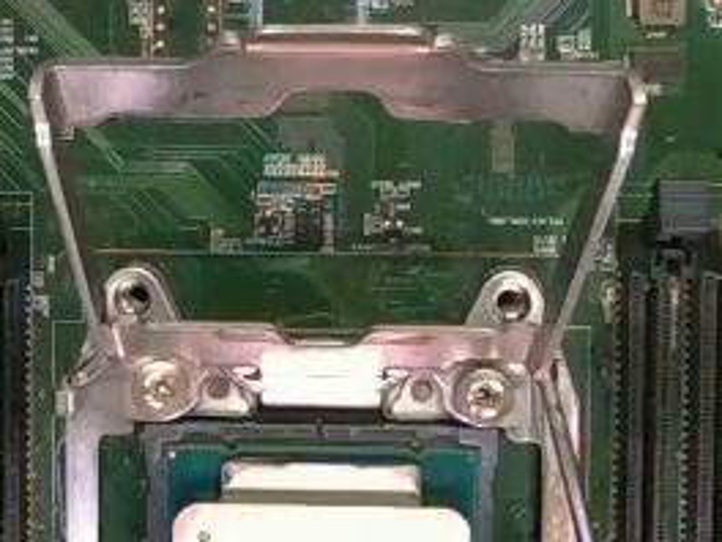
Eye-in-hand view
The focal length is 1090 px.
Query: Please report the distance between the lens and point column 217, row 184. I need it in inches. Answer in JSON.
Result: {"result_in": 6.3}
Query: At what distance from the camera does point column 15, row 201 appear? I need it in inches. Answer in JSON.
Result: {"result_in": 6.2}
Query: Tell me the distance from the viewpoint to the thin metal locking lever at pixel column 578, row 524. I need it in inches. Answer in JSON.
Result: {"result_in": 6.5}
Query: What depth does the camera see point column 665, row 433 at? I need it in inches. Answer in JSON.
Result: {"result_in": 6.5}
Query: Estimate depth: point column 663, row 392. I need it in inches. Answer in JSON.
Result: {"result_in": 6.5}
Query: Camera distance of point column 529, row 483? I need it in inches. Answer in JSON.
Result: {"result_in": 6.5}
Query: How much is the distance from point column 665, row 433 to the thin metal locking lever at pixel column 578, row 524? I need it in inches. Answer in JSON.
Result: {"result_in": 0.7}
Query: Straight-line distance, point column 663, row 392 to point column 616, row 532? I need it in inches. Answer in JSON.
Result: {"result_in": 0.9}
